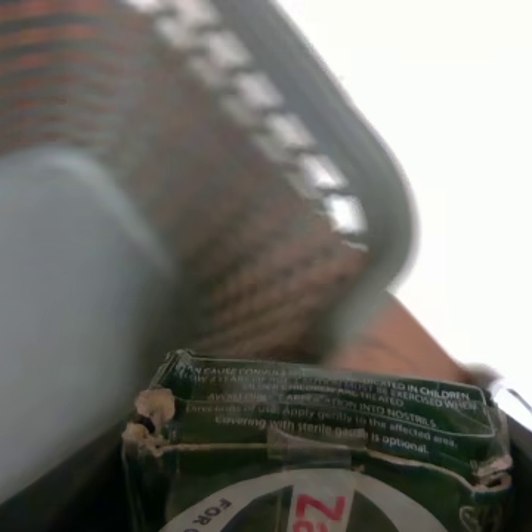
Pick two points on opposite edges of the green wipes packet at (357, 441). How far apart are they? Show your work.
Real span ≈ 6.2 cm
Edges: (123, 441), (507, 441)
Span in pixels = 507 - 123 = 384 px
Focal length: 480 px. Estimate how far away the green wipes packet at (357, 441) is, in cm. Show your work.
Depth = focal length × real span / span in pixels = 480 × 6.2 / 384 = 7.8 cm
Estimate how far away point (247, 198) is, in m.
0.414
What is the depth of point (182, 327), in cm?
46.2
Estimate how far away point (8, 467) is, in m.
0.342
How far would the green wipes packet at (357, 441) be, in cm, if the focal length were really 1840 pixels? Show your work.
Depth = focal length × real span / span in pixels = 1840 × 6.2 / 384 = 29.7 cm
